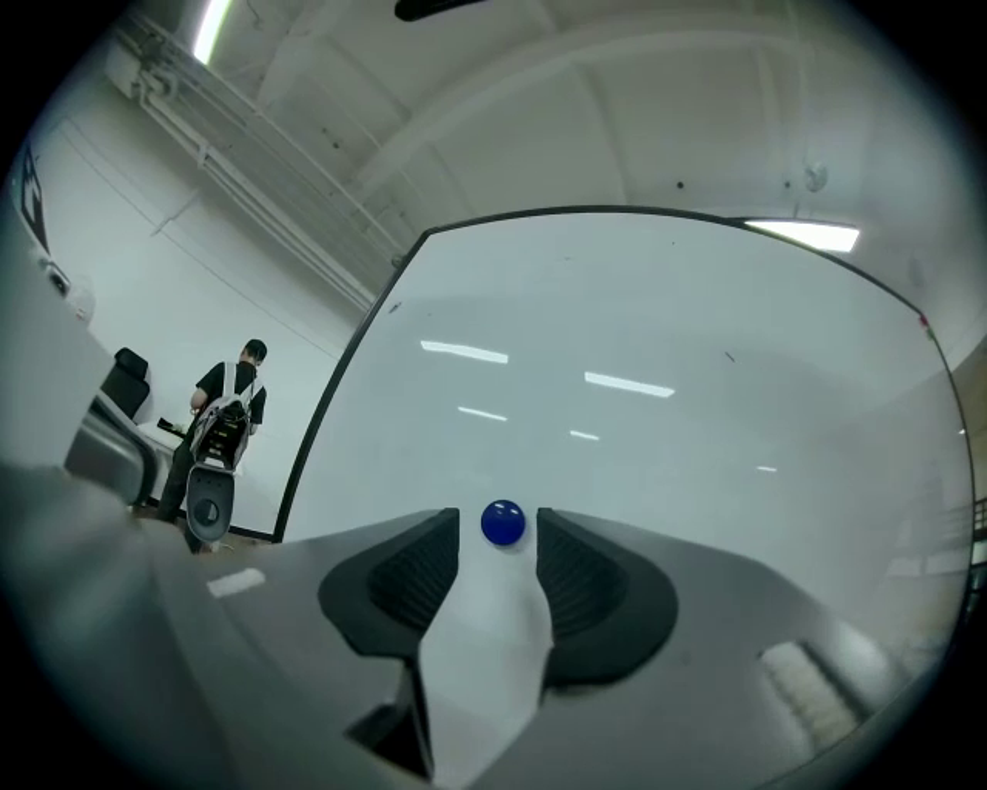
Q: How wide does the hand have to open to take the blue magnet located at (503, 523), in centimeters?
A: 2.8 cm.
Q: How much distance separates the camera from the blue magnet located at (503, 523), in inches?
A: 5.5 in.
